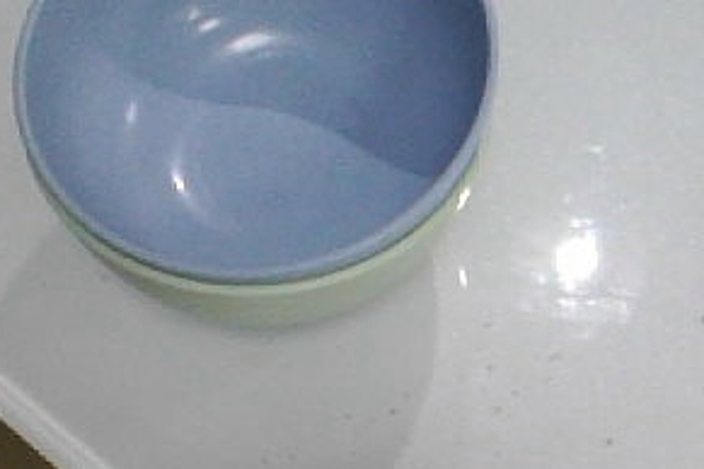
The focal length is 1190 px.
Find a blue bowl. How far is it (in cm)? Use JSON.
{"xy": [257, 54], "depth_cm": 38.9}
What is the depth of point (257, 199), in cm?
37.6
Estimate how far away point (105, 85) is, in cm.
36.5
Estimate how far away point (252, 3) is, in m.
0.38
